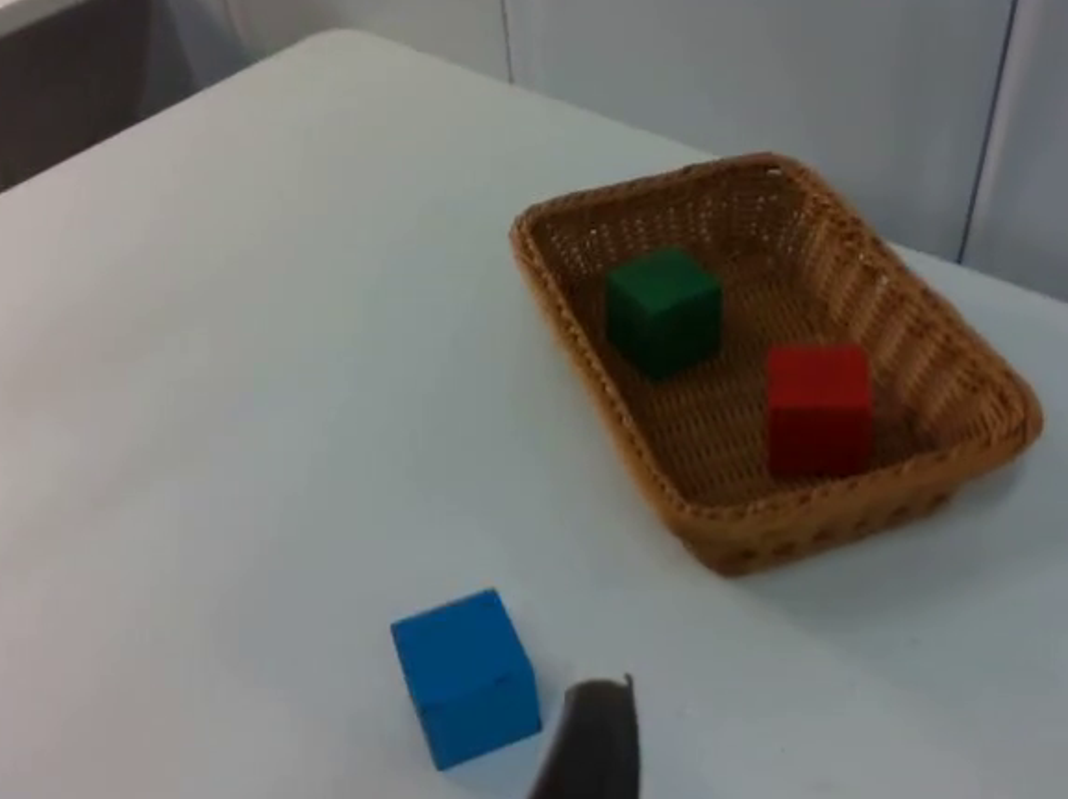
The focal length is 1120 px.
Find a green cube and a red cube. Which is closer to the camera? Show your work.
Green cube: pixel (661, 296), depth ≈ 61.9 cm
Red cube: pixel (817, 383), depth ≈ 55.8 cm
Comparison: 55.8 < 61.9
Closer to the camera: red cube
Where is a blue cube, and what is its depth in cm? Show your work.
Position in the image: (463, 661)
Endpoints: (443, 605), (495, 747)
Size in the image = sqrt((495 - 443)^2 + (747 - 605)^2) = 151 px
True size ≈ 6.5 cm
Depth = focal length * true size / size in the image = 1120 * 6.5 / 151 = 48.2 cm
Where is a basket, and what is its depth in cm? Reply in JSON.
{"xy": [800, 265], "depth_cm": 69.5}
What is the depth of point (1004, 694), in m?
0.500
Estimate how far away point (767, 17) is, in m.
0.742
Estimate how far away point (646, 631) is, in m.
0.535
